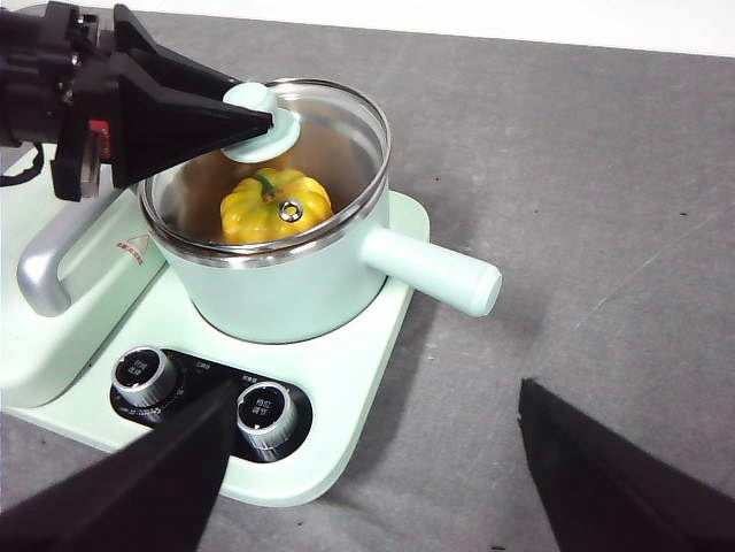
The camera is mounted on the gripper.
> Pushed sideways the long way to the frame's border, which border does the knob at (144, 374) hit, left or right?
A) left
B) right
B
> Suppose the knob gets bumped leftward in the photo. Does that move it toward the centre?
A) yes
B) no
B
